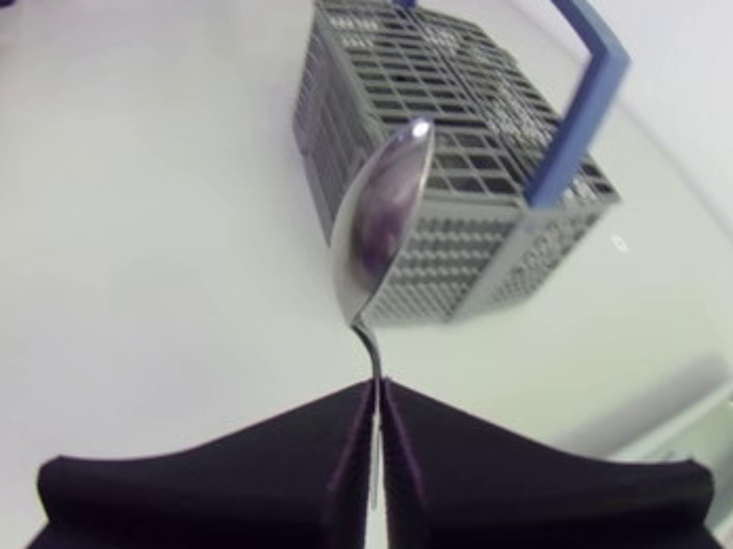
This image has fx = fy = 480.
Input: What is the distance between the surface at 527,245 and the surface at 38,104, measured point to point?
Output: roughly 0.430 m
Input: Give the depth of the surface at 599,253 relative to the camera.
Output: roughly 0.413 m
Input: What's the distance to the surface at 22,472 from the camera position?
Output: roughly 0.191 m
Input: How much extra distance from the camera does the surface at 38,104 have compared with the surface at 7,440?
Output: roughly 0.151 m
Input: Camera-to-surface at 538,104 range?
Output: roughly 0.297 m
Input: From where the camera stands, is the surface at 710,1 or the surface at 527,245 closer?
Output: the surface at 527,245
